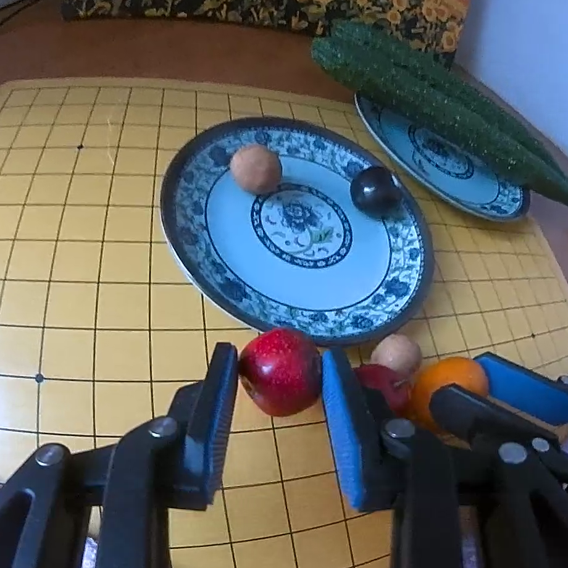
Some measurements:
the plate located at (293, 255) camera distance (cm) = 19
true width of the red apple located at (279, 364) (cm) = 3
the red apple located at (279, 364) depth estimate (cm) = 12
